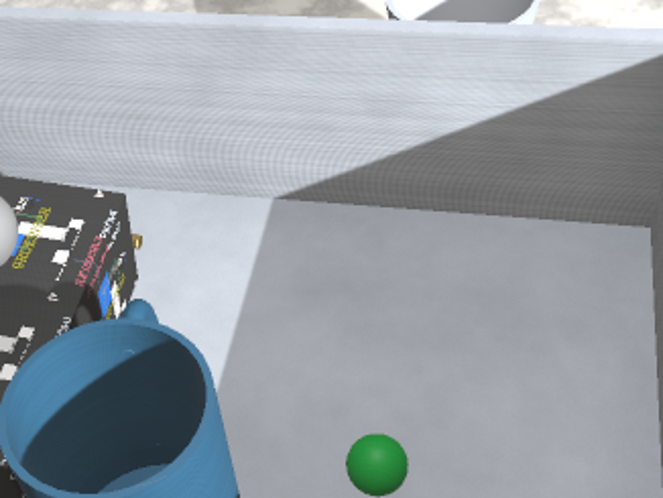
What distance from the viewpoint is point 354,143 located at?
21.38 inches

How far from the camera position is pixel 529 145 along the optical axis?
526 millimetres

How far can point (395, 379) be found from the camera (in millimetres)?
495

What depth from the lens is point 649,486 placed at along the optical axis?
45.1 centimetres

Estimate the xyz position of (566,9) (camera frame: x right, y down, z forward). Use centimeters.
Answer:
(15.3, -15.8, 69.5)

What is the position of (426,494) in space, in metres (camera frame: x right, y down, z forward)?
(0.041, 0.107, 0.452)

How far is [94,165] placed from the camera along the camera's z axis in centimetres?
58.8

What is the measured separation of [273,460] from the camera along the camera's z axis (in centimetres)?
46.7

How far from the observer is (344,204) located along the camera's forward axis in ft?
1.89

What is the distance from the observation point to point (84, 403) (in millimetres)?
415

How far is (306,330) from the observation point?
518mm
